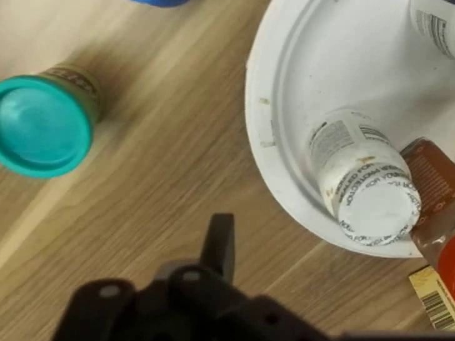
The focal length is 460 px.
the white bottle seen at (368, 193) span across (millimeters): 44
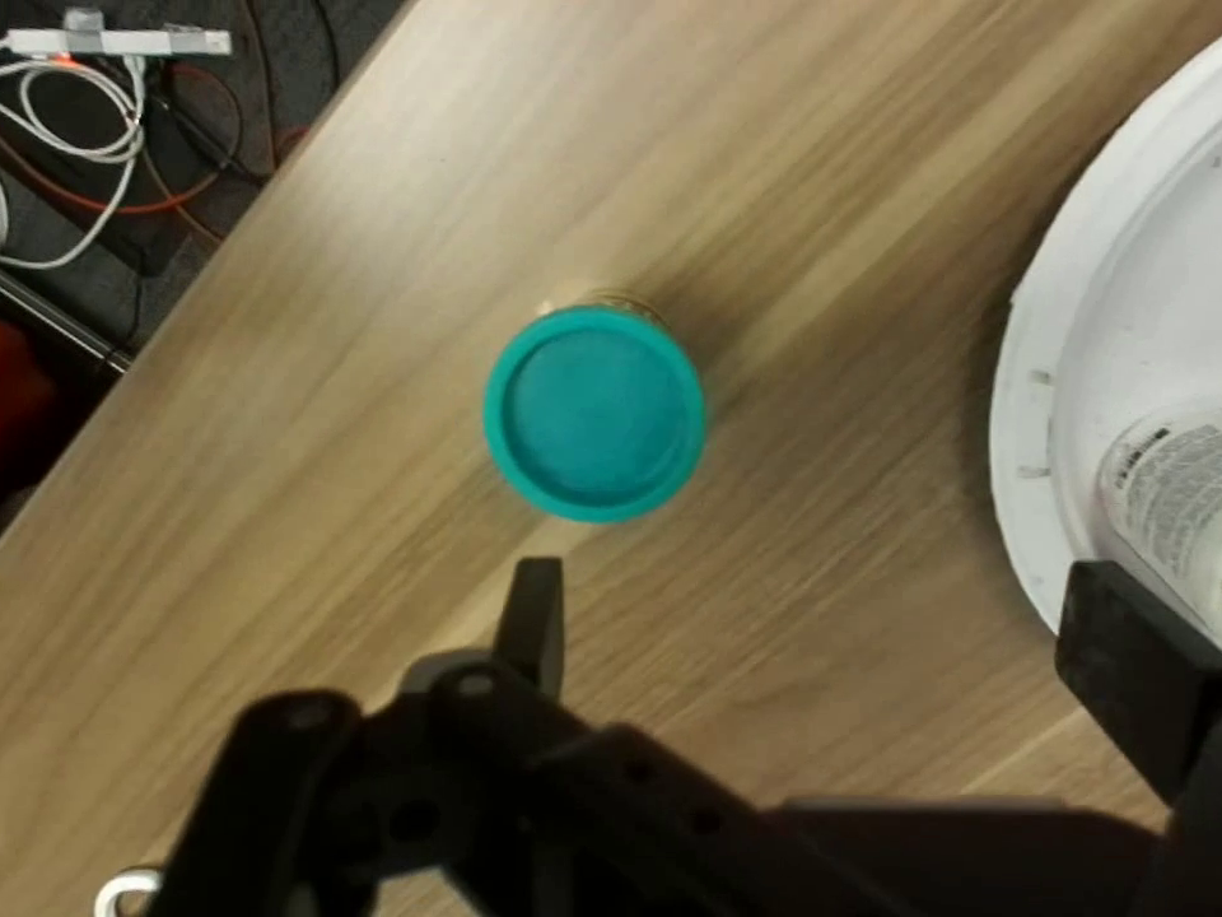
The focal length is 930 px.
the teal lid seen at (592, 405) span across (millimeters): 49
